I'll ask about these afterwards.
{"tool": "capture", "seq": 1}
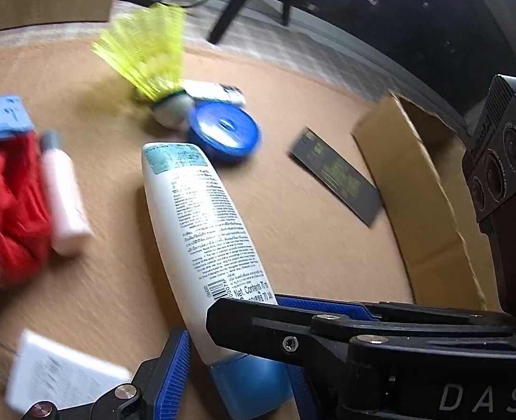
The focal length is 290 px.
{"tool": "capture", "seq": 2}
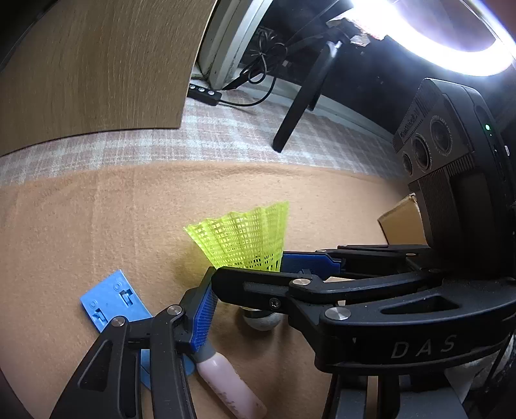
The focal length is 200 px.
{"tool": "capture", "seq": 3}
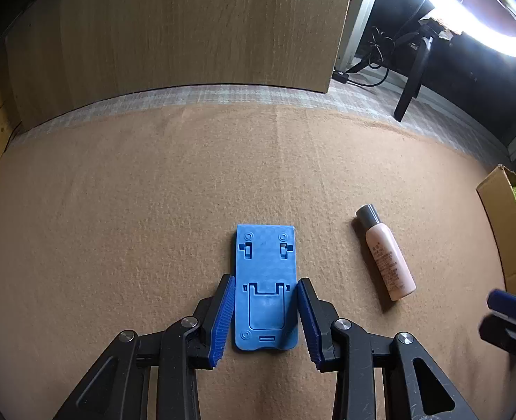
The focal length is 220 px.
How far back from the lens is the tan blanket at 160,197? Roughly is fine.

15 centimeters

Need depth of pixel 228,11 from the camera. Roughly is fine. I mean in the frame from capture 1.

26 centimeters

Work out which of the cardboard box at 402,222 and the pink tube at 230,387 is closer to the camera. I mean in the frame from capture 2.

the pink tube

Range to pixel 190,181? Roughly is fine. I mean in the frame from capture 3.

16 centimeters

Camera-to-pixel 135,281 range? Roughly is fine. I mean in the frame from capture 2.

11 centimeters

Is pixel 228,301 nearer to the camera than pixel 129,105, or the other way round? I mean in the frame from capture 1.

pixel 228,301

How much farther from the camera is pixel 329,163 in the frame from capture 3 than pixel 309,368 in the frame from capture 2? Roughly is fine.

6 centimeters

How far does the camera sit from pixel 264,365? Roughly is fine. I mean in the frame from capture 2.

11 centimeters

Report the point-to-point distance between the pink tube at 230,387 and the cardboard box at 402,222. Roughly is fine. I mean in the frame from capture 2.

26 centimeters

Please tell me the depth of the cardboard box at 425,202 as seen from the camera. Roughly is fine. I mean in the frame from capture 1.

21 centimeters

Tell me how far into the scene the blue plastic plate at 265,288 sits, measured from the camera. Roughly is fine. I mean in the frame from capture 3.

12 centimeters

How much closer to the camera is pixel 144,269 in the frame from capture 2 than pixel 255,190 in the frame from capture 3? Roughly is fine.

5 centimeters

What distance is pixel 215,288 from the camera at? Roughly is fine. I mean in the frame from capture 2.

10 centimeters

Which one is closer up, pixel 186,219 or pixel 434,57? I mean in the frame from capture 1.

pixel 186,219

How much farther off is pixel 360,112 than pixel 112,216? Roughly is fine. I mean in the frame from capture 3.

10 centimeters

